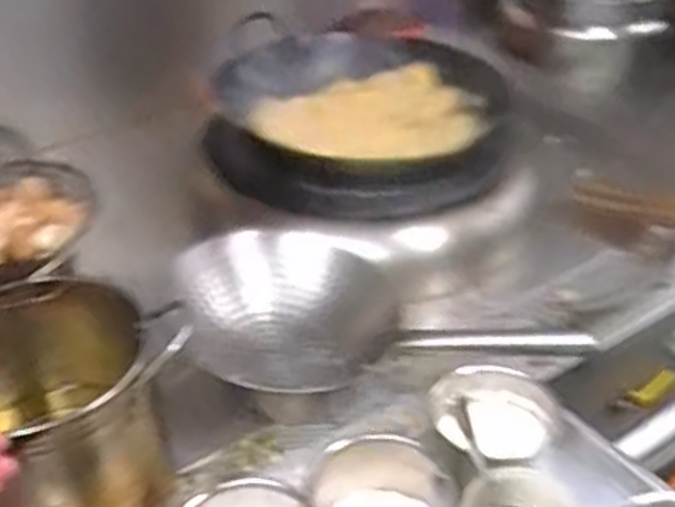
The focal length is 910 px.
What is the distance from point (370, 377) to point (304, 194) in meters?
0.35

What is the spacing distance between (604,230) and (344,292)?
482 millimetres

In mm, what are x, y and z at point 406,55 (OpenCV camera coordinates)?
(121, -346, 1587)

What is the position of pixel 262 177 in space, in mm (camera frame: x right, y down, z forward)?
(-113, -114, 1367)

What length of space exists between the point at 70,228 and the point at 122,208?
1.399 ft

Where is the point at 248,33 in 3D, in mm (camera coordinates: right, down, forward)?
(-152, -375, 1542)

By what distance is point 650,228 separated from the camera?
4.588 ft

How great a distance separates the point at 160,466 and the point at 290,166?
57.1cm

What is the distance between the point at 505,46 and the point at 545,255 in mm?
770

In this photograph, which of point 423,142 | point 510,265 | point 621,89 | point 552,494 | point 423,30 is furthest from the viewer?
point 621,89

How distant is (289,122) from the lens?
4.716 feet

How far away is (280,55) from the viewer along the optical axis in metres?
1.51

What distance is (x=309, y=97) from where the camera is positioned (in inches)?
58.73

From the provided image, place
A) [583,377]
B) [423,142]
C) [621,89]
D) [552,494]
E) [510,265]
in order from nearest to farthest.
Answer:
[552,494]
[583,377]
[510,265]
[423,142]
[621,89]

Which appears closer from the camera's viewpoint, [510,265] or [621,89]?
[510,265]

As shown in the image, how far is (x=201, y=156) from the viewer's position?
147.5cm

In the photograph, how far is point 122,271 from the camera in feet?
4.58

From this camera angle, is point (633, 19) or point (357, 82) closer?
point (357, 82)

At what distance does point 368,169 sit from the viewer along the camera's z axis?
1.30 metres

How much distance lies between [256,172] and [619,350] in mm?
580

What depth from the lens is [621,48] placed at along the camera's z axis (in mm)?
1900

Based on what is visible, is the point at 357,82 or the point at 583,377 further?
the point at 357,82

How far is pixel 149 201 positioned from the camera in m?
1.46
